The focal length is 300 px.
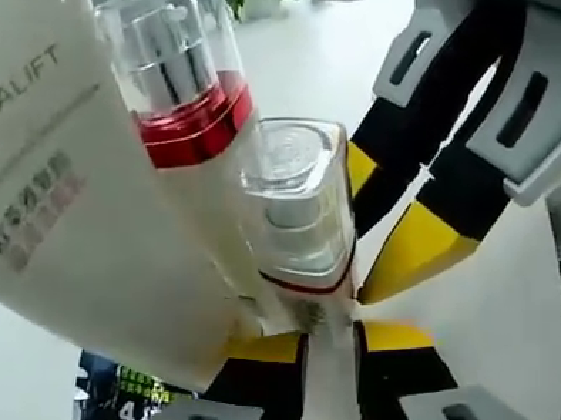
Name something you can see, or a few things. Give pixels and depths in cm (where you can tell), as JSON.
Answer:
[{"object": "small clear-capped bottle", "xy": [298, 202]}, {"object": "pump bottle", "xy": [172, 71], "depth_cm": 6.9}, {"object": "white table", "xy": [326, 50], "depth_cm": 45.2}, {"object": "white tube", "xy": [6, 150]}]

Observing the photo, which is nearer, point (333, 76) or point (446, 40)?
point (446, 40)

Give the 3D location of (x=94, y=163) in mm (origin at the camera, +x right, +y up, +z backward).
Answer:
(-38, 8, -52)

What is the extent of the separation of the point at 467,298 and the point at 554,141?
0.120 metres

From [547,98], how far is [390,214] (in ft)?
0.487

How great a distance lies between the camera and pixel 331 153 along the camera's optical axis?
67 millimetres

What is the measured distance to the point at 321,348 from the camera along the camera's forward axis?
150mm

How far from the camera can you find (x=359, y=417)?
0.119 m

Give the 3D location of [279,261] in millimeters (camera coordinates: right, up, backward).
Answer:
(0, -13, -77)

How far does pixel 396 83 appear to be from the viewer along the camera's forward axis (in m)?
0.103

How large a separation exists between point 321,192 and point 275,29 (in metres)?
0.703

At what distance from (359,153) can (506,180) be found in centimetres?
5.9

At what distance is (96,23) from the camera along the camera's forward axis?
4.6 centimetres

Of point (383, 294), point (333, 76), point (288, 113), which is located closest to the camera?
point (383, 294)

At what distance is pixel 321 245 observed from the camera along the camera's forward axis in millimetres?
72

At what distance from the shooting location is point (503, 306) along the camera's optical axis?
133 millimetres

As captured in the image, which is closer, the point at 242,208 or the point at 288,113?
the point at 242,208

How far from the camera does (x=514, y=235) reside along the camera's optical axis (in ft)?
0.525
